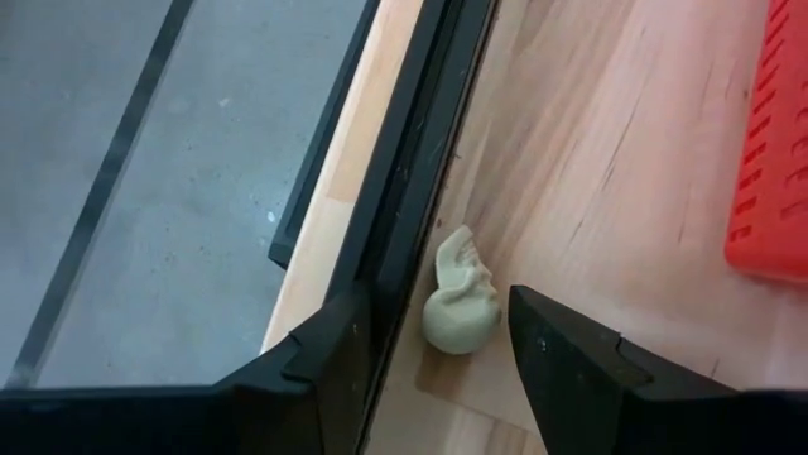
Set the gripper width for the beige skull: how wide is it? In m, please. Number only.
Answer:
0.016
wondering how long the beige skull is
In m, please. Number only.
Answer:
0.029
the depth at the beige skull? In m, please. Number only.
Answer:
0.104
